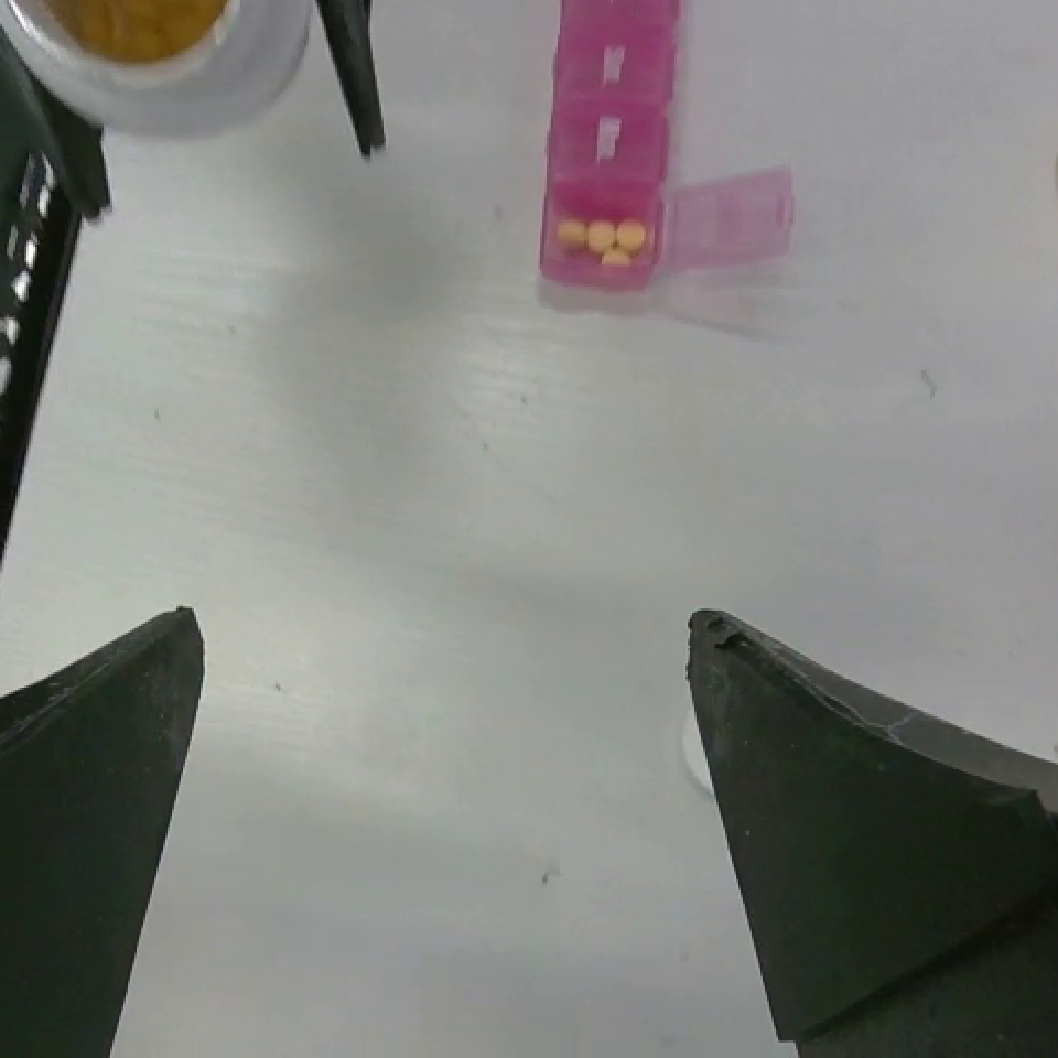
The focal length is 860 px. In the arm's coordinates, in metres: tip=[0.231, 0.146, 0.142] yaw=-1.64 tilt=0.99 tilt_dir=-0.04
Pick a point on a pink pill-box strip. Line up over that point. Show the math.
Pink pill-box strip: at (613, 109)
Where the gripper would land: (460, 622)
Gap right in the image ≈ 0.050 m
Gap up in the image ≈ 0.169 m
Image right, in the arm's axes = (cos(yaw), sin(yaw)) = (cos(-1.64), sin(-1.64)) = (-0.069, -0.998)
Image up, in the arm's axes = (-sin(yaw), cos(yaw)) = (0.998, -0.069)
Move = gap right × image right + gap up × image up = 0.050 × (-0.069, -0.998) + 0.169 × (0.998, -0.069) = (0.165, -0.062) m
Goal = tip + move = (0.231, 0.146) + (0.165, -0.062) = (0.396, 0.084) m
Length of the move = √(0.165² + (-0.062)²) = 0.176 m
Lined up before moving (within 0.02 m)? 0.176 ≥ 0.02, so no
